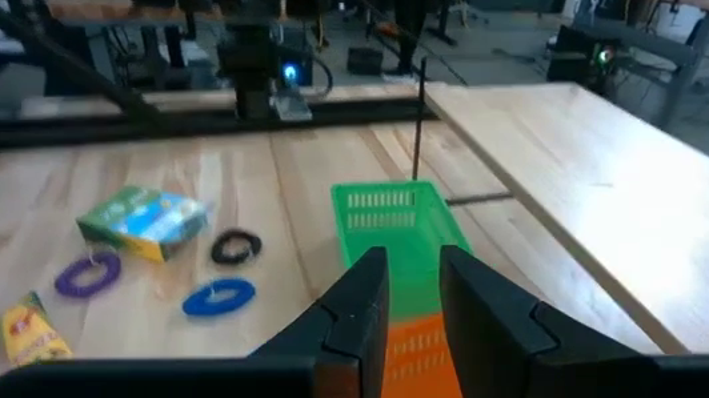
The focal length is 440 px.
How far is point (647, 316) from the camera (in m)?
0.21
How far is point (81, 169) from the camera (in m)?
0.55
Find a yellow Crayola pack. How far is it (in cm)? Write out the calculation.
Pixel: (145, 220)
Edge pixels: (96, 206), (194, 235)
Size in pixels = sqrt((194 - 96)**2 + (235 - 206)**2) = 102 px
Physical size ~ 10.7 cm
Distance = focal length * physical size / size in pixels = 440 * 10.7 / 102 = 46.2 cm
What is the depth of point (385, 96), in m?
0.81
